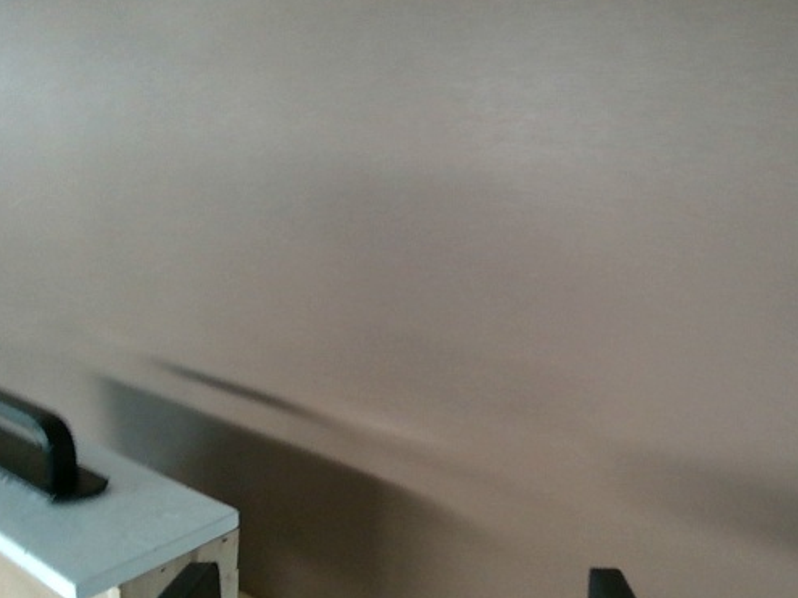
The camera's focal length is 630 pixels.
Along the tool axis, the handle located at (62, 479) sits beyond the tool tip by 13.2 centimeters.
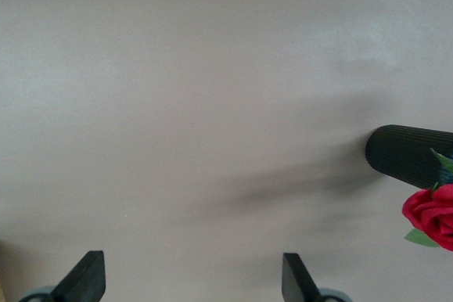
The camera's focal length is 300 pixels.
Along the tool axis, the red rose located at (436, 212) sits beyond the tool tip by 8.4 centimeters.
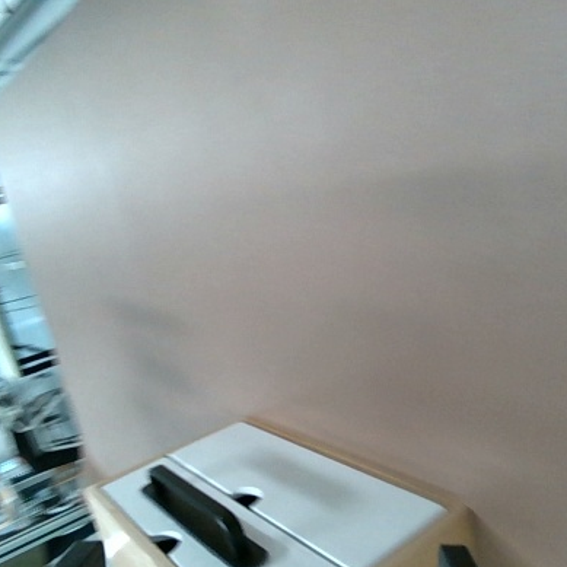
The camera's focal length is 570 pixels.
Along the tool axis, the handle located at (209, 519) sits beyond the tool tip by 27.2 centimeters.
